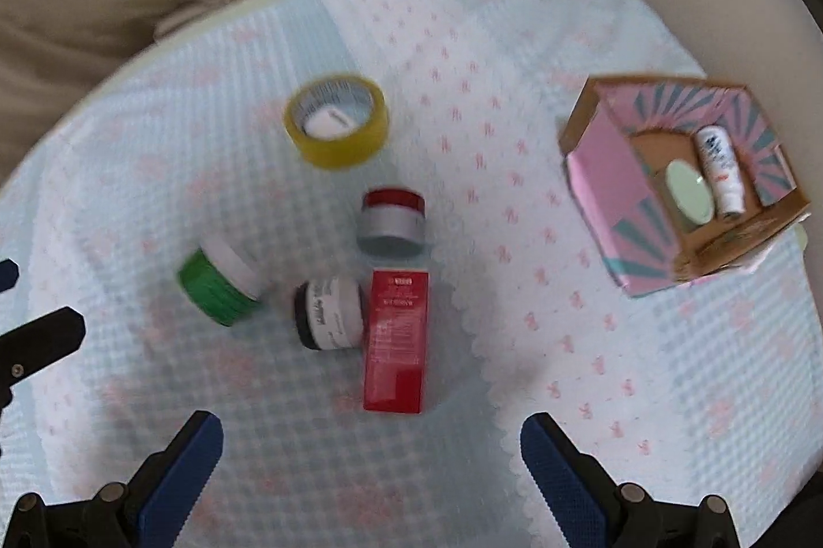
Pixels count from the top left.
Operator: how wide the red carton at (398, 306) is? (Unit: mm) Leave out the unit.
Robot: 42
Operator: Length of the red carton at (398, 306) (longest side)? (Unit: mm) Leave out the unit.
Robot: 103
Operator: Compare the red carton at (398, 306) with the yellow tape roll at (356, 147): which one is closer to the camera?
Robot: red carton
